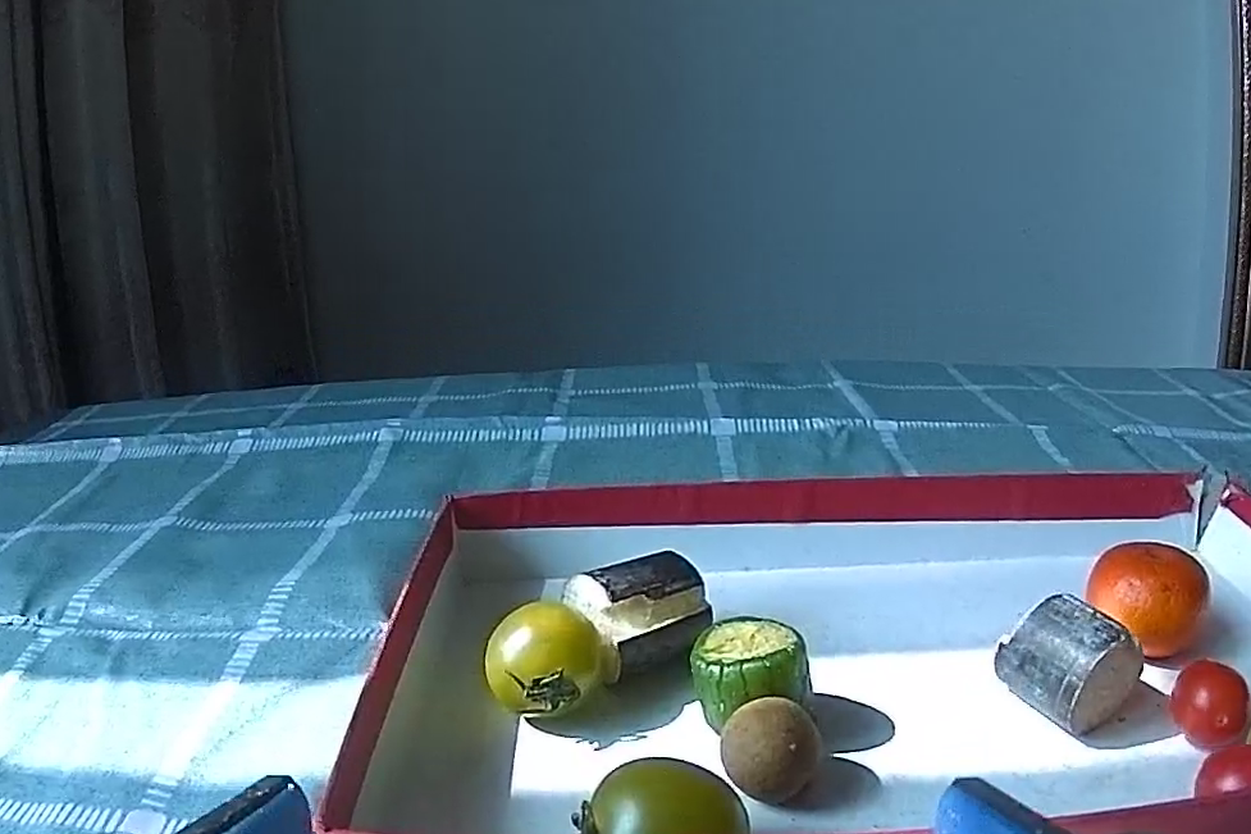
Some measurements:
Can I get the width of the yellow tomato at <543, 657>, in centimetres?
about 3.5 centimetres
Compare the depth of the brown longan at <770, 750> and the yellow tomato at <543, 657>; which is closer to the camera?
the brown longan
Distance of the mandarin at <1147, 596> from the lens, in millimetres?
about 276 millimetres
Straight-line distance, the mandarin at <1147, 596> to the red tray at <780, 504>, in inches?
about 5.5 inches
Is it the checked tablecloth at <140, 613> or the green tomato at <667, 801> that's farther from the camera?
the checked tablecloth
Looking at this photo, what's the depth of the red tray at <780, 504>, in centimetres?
about 35.4 centimetres
